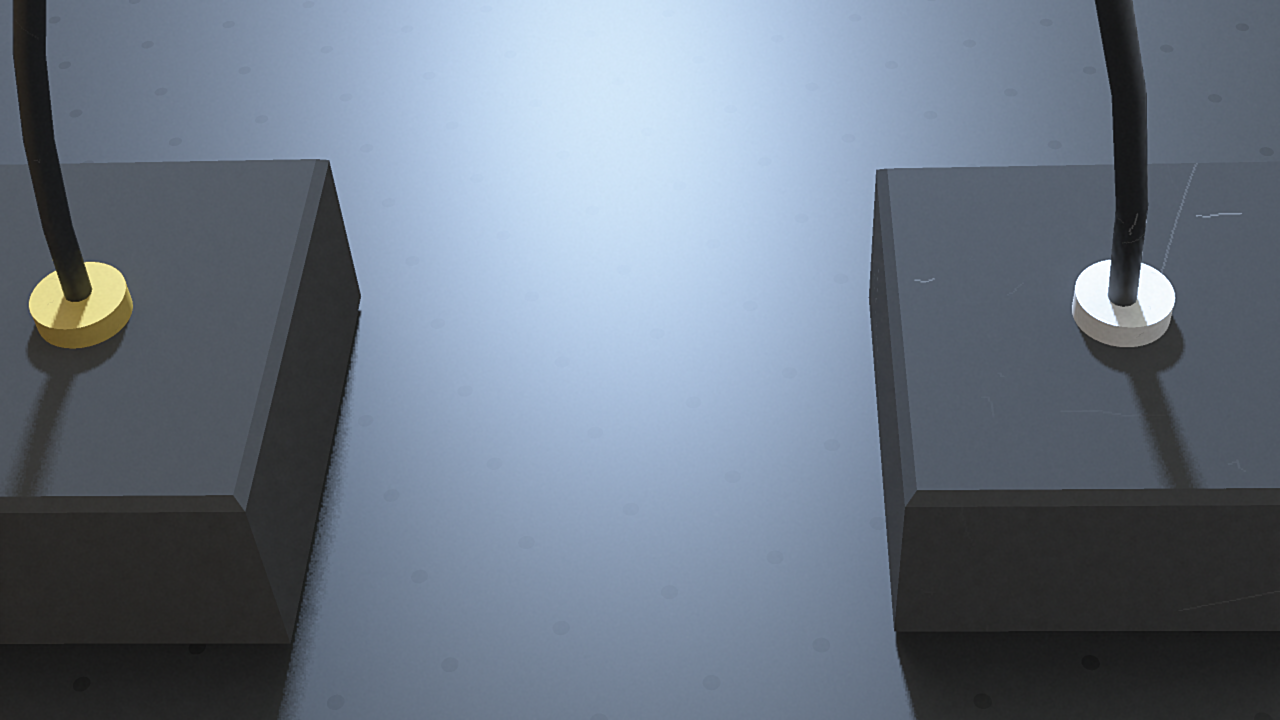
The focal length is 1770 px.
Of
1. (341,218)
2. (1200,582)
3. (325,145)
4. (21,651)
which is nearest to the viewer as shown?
(1200,582)

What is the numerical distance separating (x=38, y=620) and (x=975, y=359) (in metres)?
0.176

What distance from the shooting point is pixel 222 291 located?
0.332 meters

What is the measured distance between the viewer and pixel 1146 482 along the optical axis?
29.3cm

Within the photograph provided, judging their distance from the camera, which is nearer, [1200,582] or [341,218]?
[1200,582]

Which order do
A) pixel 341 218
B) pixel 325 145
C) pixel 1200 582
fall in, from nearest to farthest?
pixel 1200 582
pixel 341 218
pixel 325 145

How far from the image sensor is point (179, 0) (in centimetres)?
47.3

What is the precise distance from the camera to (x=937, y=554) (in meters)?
0.304

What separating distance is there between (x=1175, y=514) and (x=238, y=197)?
18.7 centimetres

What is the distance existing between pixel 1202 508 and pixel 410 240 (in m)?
0.190

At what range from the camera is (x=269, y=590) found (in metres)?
0.314

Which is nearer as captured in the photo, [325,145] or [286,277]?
[286,277]

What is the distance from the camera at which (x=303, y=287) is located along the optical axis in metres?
0.338

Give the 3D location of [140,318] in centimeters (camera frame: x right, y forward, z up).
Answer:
(-9.3, 32.8, 0.8)

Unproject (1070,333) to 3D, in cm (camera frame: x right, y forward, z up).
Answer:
(7.7, 31.7, 0.5)

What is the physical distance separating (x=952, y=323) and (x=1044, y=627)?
0.187 feet

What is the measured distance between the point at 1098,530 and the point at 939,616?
3.5cm

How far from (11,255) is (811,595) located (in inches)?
6.56

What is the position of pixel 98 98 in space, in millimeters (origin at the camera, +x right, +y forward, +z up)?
(-136, 446, 66)

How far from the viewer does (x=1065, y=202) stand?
0.341 meters

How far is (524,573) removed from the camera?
1.104ft

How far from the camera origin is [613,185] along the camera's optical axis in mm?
412
